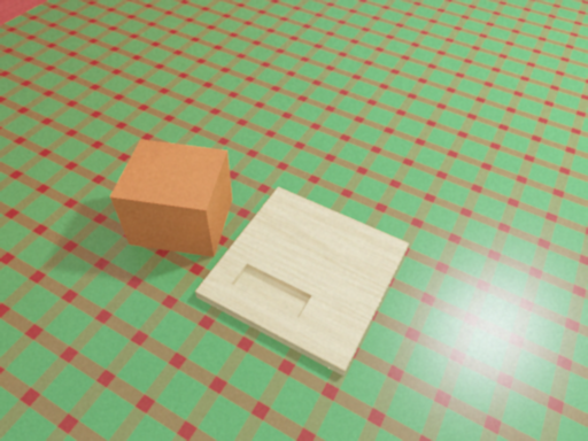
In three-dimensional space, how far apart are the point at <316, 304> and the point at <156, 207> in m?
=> 0.146 metres
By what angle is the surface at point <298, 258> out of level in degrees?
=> 0 degrees
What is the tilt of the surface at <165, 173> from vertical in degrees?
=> 90 degrees
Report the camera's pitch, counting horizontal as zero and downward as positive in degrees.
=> 51 degrees
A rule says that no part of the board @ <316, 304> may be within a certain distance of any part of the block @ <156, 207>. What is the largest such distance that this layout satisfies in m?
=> 0.010 metres
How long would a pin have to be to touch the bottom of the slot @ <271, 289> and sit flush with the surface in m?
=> 0.007 metres
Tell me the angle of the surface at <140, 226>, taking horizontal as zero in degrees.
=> 90 degrees
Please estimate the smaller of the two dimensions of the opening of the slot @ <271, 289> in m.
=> 0.023 metres
